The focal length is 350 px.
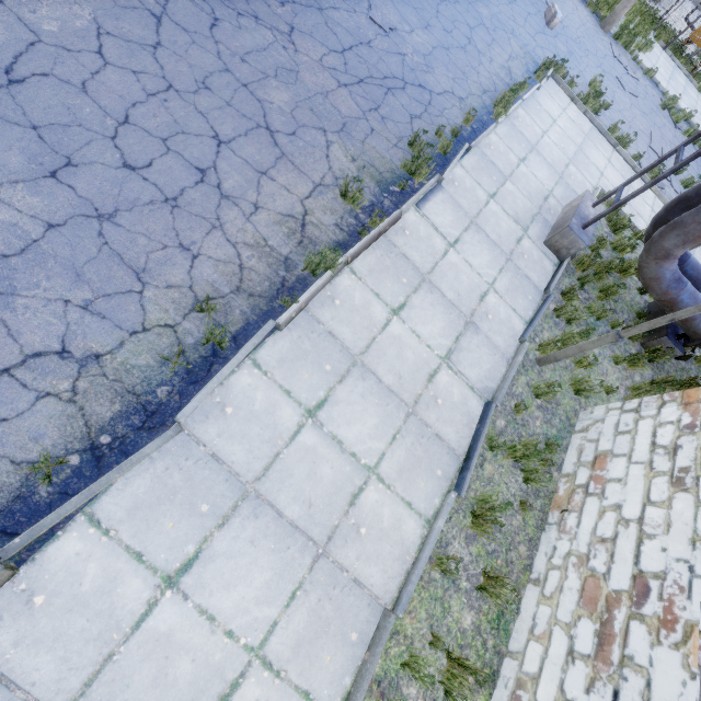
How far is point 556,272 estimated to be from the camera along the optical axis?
715 centimetres

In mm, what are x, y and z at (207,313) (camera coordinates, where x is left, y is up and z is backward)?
(1489, 382, -3652)

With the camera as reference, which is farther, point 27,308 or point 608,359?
point 608,359

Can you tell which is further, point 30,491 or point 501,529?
point 501,529

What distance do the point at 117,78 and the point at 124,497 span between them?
16.7ft

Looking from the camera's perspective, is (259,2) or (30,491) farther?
(259,2)

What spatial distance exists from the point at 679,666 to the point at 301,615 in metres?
3.32

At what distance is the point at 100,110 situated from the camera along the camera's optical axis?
4.26 meters

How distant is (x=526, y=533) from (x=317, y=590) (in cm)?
305

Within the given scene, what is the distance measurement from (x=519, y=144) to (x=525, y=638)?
9.64 m

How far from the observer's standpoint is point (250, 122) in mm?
5180

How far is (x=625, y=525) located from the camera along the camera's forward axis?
164 inches

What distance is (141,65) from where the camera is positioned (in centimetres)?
472

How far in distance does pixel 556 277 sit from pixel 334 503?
6153mm

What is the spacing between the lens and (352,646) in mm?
3510

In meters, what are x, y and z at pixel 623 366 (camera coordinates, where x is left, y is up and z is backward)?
(-5.61, -0.33, -7.20)

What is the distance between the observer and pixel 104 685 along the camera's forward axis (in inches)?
107

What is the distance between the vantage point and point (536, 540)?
191 inches

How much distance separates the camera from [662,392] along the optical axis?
22.3 ft

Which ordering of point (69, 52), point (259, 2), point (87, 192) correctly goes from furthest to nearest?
1. point (259, 2)
2. point (69, 52)
3. point (87, 192)

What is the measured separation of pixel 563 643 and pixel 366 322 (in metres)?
4.25

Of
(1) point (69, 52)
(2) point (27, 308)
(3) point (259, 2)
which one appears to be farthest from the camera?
(3) point (259, 2)

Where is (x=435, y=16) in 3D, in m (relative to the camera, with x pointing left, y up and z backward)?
(-2.13, 8.38, -8.80)
